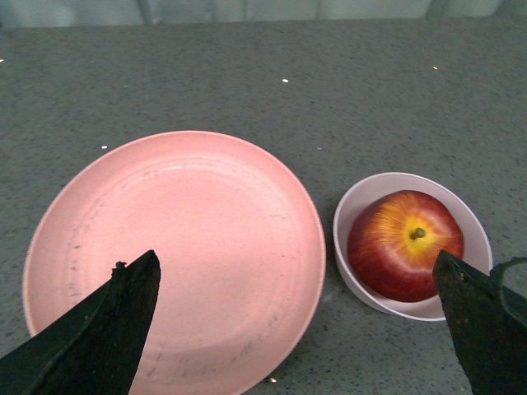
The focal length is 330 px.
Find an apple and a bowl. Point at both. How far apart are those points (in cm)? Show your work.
Apple: pixel (398, 238), depth ≈ 22.0 cm
Bowl: pixel (383, 184), depth ≈ 28.0 cm
Gap across the image ≈ 4.1 cm
Depth gap = 28.0 - 22.0 = 6.0 cm
Distance = √(gap across the image² + depth gap²) = √(4.1² + 6.0²) = 7.3 cm
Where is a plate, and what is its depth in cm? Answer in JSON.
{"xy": [229, 221], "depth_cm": 29.1}
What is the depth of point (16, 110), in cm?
35.2
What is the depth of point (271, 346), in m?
0.235
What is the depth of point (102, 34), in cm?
42.4
